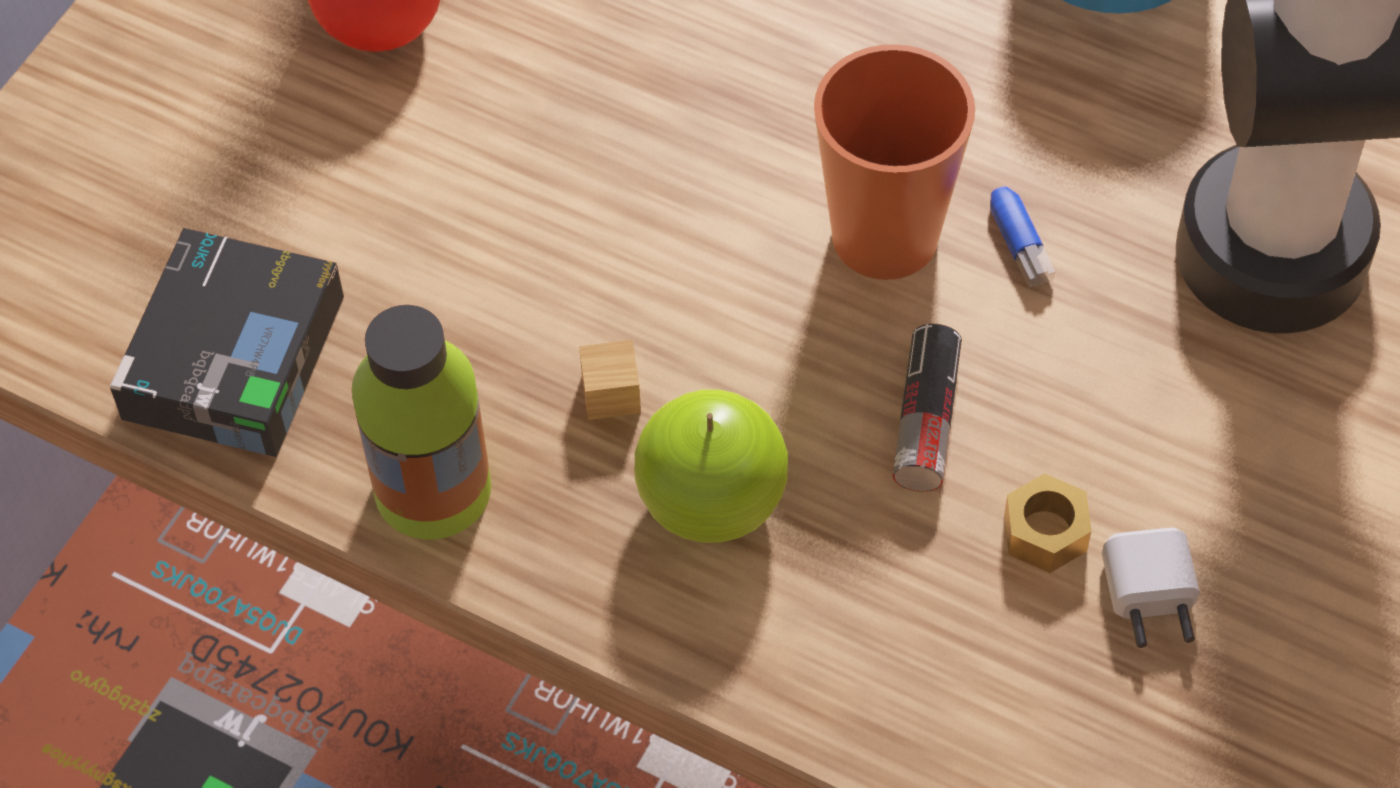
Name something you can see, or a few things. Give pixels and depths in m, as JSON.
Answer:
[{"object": "nut", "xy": [1055, 502], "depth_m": 1.135}, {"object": "plug", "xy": [1021, 236], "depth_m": 1.202}]

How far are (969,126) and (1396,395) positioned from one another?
215 millimetres

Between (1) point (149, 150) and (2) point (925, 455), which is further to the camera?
(1) point (149, 150)

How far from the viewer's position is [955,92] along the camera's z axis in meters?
1.152

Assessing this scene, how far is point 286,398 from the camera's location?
1.155 meters

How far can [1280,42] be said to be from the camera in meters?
1.063

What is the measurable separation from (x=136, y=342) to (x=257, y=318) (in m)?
0.051

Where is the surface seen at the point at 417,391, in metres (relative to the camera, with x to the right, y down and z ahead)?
(-0.107, -0.001, 1.062)

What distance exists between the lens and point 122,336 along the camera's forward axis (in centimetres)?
119.5

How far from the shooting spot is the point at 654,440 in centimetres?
110.6

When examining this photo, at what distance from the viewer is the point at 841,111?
46.09 inches

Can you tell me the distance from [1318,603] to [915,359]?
0.191 metres

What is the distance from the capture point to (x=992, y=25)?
127.8 centimetres

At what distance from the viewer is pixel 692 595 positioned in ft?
3.689

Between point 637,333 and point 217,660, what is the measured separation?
96.8cm

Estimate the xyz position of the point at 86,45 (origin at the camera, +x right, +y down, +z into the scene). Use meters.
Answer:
(-0.281, -0.160, 1.280)

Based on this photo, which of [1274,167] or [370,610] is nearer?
[1274,167]

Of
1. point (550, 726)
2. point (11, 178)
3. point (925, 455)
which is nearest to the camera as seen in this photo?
point (925, 455)
